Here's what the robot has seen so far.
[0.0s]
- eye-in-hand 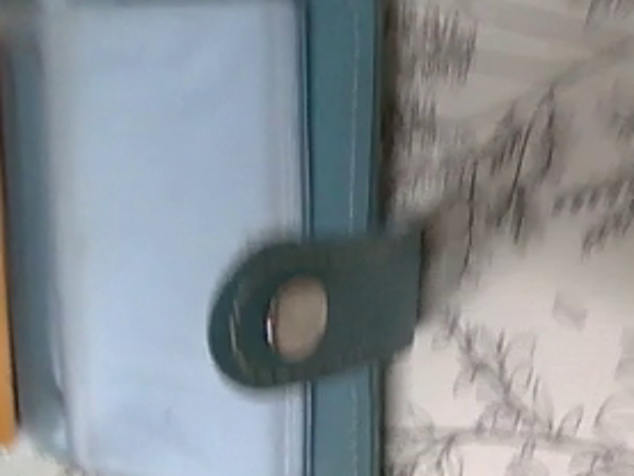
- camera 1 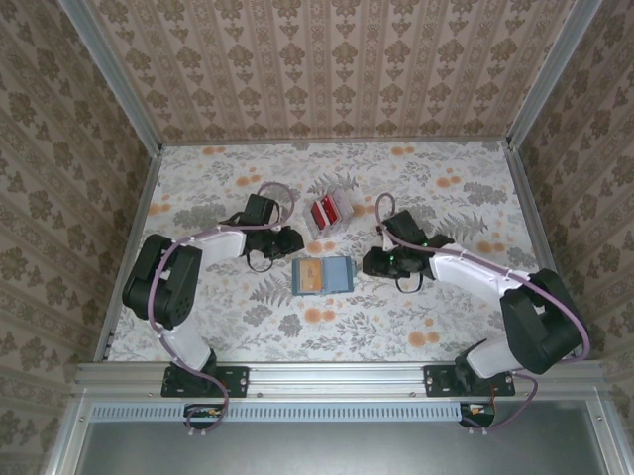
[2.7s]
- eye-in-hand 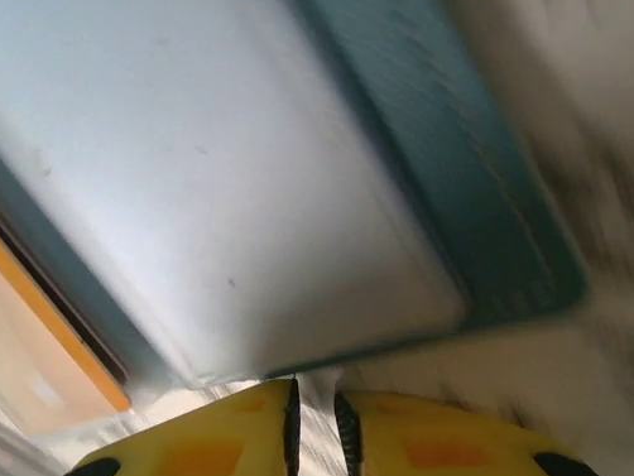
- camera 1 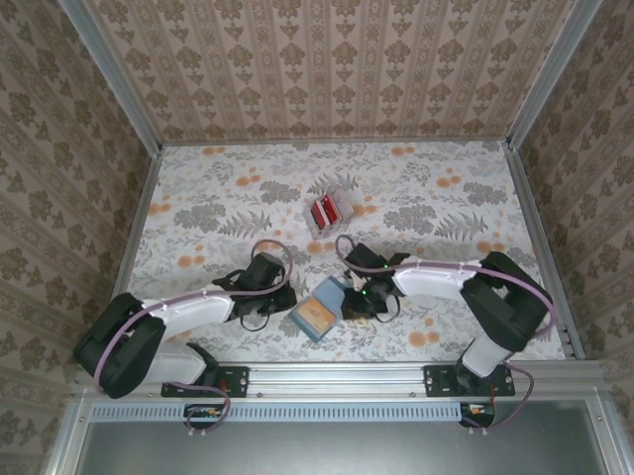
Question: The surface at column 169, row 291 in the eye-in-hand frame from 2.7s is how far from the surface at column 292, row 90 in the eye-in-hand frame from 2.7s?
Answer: 4.1 centimeters

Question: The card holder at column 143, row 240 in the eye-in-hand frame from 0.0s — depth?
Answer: 17.8 centimeters

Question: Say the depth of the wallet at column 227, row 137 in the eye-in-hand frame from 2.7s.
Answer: 6.4 centimeters

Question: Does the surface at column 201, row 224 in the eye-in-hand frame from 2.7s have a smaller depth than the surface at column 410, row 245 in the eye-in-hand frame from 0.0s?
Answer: yes

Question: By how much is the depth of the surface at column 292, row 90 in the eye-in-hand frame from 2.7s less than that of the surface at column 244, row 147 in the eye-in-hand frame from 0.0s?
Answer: 10.2 centimeters

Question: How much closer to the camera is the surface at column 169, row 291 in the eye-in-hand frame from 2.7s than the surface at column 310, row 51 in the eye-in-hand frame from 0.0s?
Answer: 7.0 centimeters

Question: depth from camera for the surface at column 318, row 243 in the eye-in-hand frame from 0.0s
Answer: 12.2 centimeters

